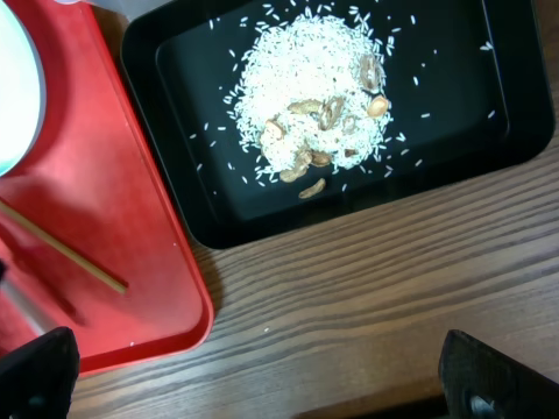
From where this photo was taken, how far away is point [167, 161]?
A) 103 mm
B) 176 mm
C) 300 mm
C) 300 mm
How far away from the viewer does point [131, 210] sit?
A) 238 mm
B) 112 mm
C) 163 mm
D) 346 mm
D) 346 mm
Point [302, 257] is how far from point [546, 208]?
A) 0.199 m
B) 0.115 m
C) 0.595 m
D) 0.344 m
A) 0.199 m
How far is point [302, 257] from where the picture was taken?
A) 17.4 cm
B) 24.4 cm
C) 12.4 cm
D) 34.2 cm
D) 34.2 cm
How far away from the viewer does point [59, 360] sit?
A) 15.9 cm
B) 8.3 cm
B) 8.3 cm
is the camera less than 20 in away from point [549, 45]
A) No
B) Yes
B) Yes
